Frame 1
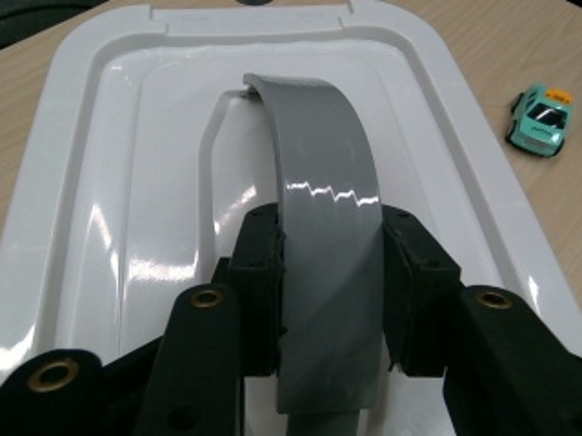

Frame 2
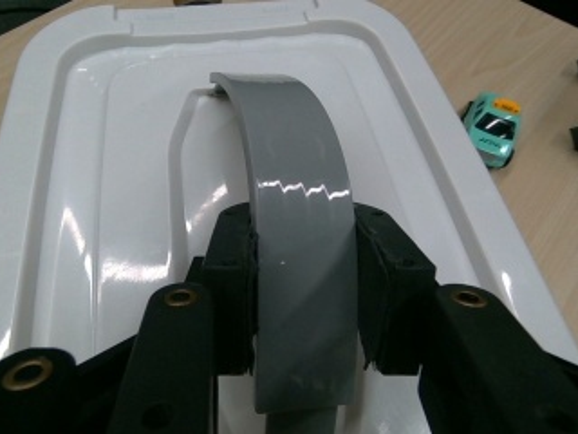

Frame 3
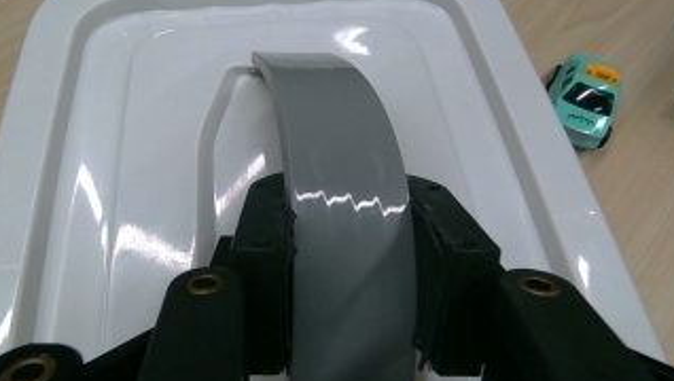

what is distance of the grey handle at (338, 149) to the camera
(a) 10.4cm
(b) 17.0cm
(a) 10.4cm
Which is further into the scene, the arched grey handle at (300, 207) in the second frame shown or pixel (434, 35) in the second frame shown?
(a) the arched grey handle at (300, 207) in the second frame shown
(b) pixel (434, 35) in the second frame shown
(b) pixel (434, 35) in the second frame shown
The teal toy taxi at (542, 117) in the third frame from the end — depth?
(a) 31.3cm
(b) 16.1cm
(a) 31.3cm
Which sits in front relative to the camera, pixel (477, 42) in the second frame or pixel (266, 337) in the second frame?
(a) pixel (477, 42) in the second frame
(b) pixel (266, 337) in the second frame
(b) pixel (266, 337) in the second frame
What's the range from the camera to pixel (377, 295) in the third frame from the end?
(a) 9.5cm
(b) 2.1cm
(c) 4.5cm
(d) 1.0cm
(a) 9.5cm
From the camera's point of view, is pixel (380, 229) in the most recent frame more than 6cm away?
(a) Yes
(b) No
(a) Yes
